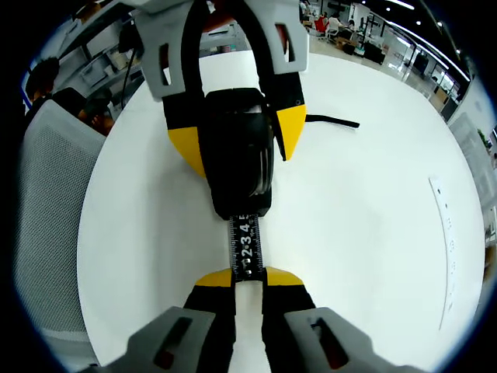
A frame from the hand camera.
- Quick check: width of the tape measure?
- 2.2 cm
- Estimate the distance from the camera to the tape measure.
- 11.1 cm
